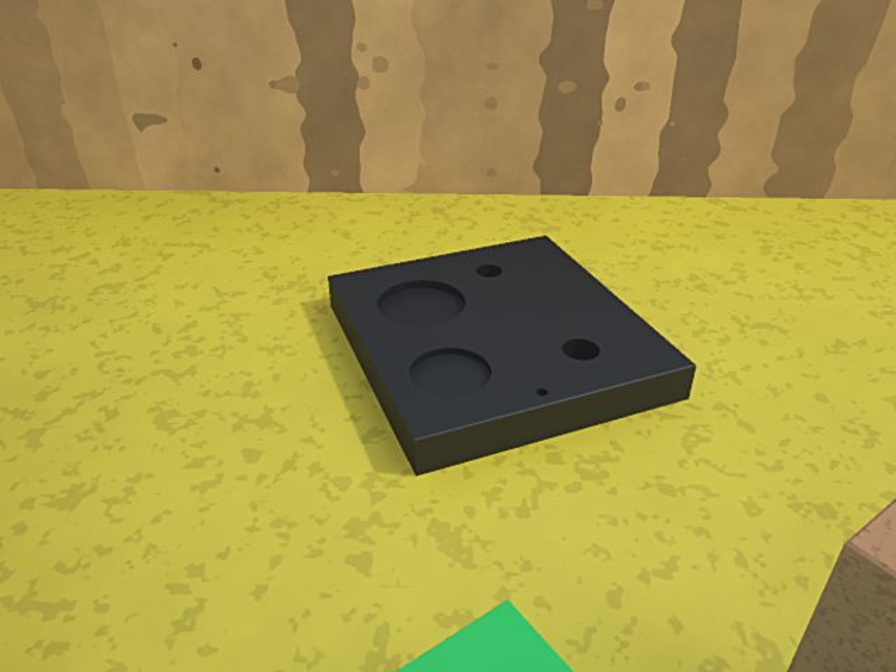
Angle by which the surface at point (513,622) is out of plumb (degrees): 90
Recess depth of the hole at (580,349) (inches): 0.5
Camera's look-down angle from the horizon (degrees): 34
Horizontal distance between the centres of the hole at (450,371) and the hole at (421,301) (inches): 2.5
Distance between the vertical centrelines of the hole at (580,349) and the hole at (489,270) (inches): 3.5
